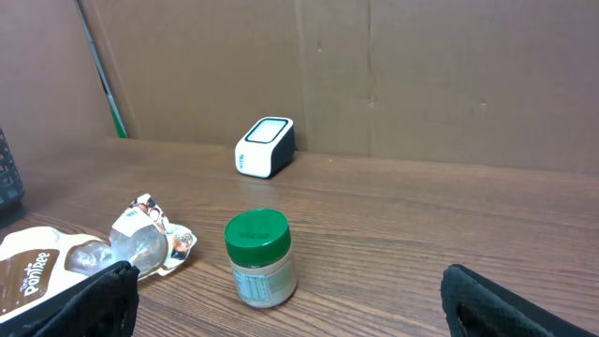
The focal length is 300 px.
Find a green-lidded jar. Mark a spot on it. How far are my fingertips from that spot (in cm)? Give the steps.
Where the fingertips would meet: at (296, 278), depth ≈ 9.5 cm
Green-lidded jar: at (256, 230), depth ≈ 30.5 cm
Forward = object depth − fingertip depth = 30.5 − 9.5 = 21.0 cm
Right of the fingertips ≈ -4.0 cm
Down from the fingertips ≈ 2.9 cm
Straight-line distance = √(forward² + right² + down²) = √(21.0² + (-4.0)² + 2.9²) = 21.6 cm
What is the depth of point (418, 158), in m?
0.60
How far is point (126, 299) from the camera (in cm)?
8.4
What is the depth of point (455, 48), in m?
0.50
